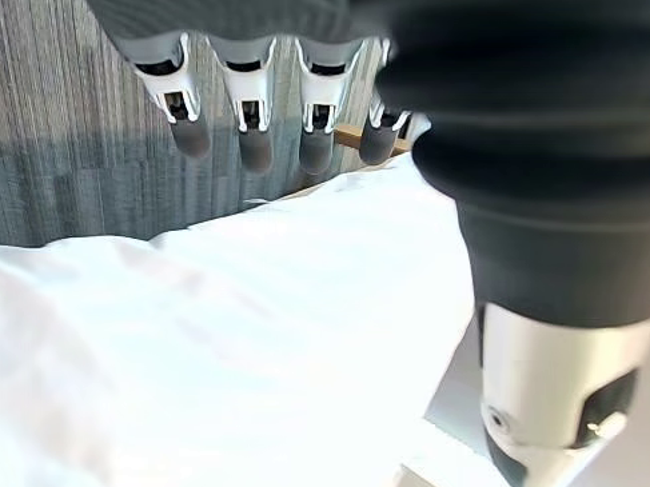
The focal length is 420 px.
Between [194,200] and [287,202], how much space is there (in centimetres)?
40.7

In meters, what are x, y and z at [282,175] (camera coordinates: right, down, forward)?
(-0.116, -0.183, 1.125)

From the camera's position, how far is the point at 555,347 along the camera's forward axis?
7.6 cm

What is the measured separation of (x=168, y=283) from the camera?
14.62 inches

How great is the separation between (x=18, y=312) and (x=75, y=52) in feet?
1.583

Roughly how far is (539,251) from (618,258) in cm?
1.0

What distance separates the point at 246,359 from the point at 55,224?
542 millimetres

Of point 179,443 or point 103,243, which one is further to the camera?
point 103,243

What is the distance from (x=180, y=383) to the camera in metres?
0.290

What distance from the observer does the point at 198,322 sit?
34.6 cm

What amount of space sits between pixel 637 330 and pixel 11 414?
294 mm

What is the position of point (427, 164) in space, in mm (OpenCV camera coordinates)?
(18, -14, 74)

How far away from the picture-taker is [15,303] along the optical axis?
11.70 inches

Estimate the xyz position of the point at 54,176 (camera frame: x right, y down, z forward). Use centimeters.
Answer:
(-43.0, -10.6, 65.9)

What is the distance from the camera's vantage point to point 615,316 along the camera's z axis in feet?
0.226

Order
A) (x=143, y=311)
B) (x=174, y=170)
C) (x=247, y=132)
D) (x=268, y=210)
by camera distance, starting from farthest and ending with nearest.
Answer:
1. (x=174, y=170)
2. (x=268, y=210)
3. (x=143, y=311)
4. (x=247, y=132)

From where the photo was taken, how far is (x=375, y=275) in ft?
1.652

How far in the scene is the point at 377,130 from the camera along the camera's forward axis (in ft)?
0.517

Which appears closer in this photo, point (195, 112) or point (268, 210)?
point (195, 112)

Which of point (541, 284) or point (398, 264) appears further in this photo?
point (398, 264)

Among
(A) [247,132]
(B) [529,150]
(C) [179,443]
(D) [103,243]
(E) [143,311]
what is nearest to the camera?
(B) [529,150]

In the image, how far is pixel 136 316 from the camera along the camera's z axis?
32.6 cm

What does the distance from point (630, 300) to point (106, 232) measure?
842mm
